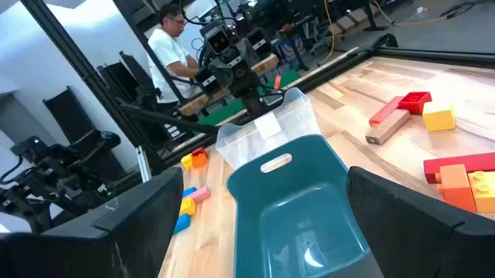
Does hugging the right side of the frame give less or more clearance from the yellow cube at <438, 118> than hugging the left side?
Less

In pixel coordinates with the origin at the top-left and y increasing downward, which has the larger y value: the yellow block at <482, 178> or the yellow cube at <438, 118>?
The yellow block

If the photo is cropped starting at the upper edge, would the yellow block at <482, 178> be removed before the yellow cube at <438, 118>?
No

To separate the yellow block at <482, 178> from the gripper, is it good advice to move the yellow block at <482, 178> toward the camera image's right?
Yes

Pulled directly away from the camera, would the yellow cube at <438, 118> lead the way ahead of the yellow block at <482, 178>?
Yes

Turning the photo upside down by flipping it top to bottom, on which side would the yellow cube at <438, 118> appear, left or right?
Right

